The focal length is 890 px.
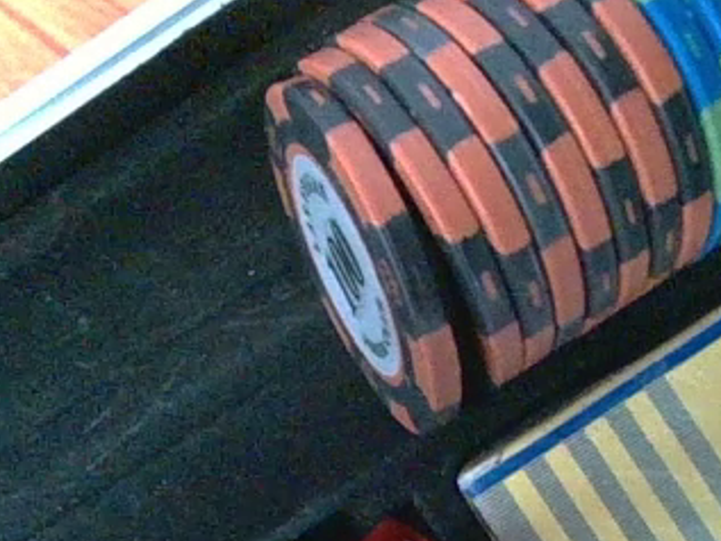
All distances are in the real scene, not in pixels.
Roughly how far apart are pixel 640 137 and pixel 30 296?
0.08m

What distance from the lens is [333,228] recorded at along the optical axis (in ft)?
0.28

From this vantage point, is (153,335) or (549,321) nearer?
(549,321)

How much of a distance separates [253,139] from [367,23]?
32 millimetres

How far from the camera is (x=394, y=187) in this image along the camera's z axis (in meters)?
0.07

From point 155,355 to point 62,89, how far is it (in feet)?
0.12

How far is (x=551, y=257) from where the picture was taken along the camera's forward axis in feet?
0.25

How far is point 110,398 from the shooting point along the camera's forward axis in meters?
0.12

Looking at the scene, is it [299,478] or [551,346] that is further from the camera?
[299,478]

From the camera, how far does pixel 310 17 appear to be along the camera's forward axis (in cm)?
10.4

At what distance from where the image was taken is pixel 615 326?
0.10 metres

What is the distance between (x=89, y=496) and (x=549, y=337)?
0.07 metres

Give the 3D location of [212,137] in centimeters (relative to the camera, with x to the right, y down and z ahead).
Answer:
(-1.8, -1.6, 11.3)

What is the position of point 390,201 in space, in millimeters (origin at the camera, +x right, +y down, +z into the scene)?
(3, -6, 75)

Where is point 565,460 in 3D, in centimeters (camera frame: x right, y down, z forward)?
(2.2, 2.0, 9.1)

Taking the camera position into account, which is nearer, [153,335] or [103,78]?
[103,78]

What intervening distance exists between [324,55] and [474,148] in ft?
0.06

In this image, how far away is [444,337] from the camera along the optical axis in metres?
0.08

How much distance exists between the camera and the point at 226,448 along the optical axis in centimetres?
11.4

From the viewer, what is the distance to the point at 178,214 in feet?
0.37

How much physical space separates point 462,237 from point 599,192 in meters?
0.01
